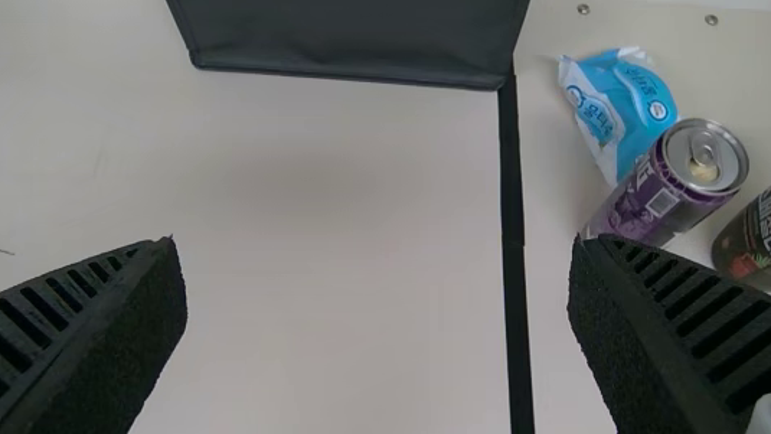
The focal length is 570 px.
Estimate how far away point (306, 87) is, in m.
0.52
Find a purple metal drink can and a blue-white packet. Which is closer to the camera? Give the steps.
Purple metal drink can: pixel (693, 169), depth ~ 33.9 cm
Blue-white packet: pixel (626, 107), depth ~ 46.8 cm
Comparison: 33.9 < 46.8
Answer: purple metal drink can
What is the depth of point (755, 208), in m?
0.42
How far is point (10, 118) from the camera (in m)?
0.49
